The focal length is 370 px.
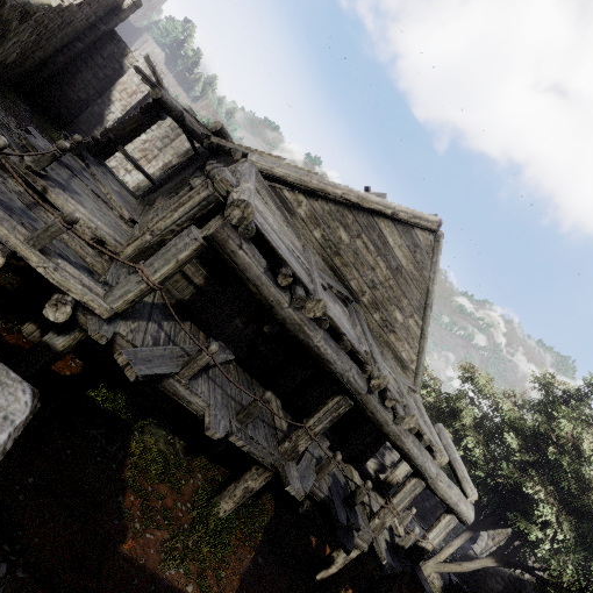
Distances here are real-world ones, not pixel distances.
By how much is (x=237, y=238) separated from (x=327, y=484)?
21.4ft

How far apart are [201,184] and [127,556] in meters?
6.40

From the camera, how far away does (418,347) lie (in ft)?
36.3

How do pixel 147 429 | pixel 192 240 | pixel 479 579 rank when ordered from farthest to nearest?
pixel 479 579
pixel 147 429
pixel 192 240

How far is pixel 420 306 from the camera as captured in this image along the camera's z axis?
1047 centimetres

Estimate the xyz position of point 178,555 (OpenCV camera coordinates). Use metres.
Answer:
(-1.98, 4.33, 6.36)

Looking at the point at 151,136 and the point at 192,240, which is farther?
the point at 151,136

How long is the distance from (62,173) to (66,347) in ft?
13.8

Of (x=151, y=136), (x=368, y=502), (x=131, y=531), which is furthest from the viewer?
(x=151, y=136)

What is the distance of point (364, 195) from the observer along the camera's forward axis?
8.65m

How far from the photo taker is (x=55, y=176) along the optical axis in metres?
7.20

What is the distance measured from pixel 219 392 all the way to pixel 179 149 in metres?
20.4

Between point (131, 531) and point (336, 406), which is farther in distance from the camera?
point (336, 406)

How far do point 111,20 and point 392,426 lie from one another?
2228cm

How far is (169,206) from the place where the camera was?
344 inches

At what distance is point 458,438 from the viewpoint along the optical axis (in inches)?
699

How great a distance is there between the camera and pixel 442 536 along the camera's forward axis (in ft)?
36.2

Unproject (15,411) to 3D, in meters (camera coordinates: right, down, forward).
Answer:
(-0.77, 0.31, 1.03)

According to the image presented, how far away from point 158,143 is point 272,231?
20.0m

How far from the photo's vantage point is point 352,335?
782cm

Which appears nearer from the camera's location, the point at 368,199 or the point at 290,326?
the point at 290,326

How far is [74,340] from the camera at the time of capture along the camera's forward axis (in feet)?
17.8

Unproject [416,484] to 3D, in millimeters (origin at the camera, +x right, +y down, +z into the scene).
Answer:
(3144, 4886, 9898)
